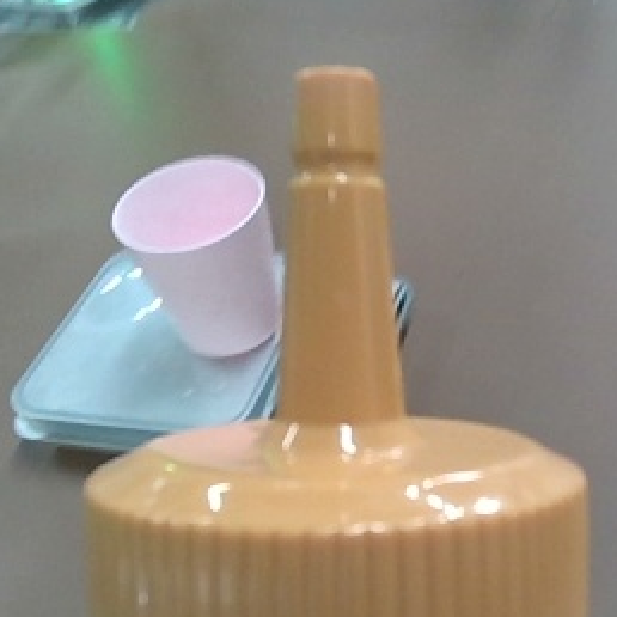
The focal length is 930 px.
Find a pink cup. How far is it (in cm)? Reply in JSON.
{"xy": [192, 223], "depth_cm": 48.8}
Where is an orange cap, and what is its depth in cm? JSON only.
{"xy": [336, 570], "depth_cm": 7.3}
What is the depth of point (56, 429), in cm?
49.8
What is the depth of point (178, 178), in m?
0.480
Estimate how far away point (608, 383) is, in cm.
50.1
